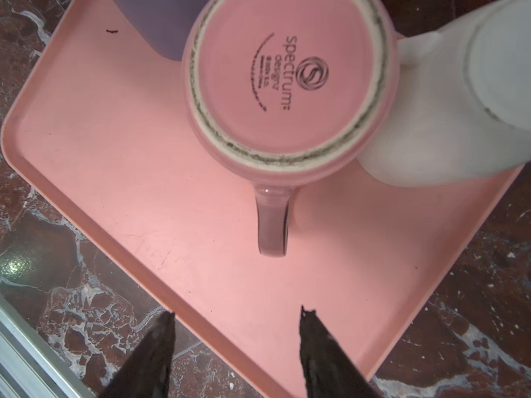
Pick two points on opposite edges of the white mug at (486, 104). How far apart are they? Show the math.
Physical span ≈ 6.4 cm
Opposite edges: (453, 20), (512, 167)
Span in pixels = sqrt((512 - 453)^2 + (167 - 20)^2) = 158 px
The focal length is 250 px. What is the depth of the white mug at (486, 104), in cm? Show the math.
Depth = focal length * physical span / span in pixels = 250 * 6.4 / 158 = 10.1 cm
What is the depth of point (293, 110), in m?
0.096
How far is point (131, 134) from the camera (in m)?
0.233
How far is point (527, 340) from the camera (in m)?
0.177
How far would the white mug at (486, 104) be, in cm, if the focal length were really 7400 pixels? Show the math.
Depth = focal length * physical span / span in pixels = 7400 * 6.4 / 158 = 299.7 cm
